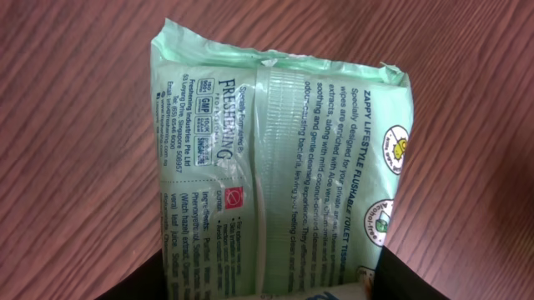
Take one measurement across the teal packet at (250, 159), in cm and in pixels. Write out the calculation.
Physical span ≈ 6.2 cm
Edge pixels: (158, 159), (403, 159)
Apparent span = 403 - 158 = 245 px
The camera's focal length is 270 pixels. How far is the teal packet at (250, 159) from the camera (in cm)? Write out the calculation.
Distance = focal length * physical span / apparent span = 270 * 6.2 / 245 = 6.8 cm
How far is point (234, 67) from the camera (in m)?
0.073
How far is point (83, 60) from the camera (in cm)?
17.5
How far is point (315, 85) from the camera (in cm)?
6.9
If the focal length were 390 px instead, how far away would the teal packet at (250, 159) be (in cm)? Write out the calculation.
Distance = focal length * physical span / apparent span = 390 * 6.2 / 245 = 9.9 cm
